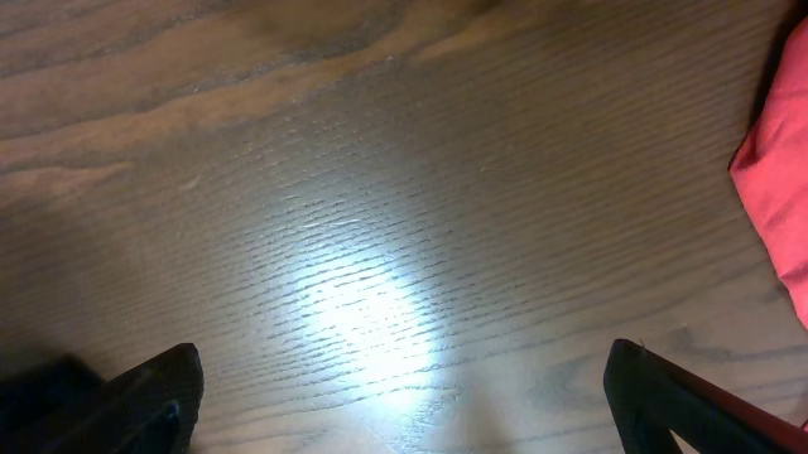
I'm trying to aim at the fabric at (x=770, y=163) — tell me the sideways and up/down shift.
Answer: 17.6 centimetres right and 1.8 centimetres up.
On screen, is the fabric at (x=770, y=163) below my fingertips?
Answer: No.
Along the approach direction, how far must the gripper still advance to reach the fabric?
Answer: Estimated 11.8 centimetres.
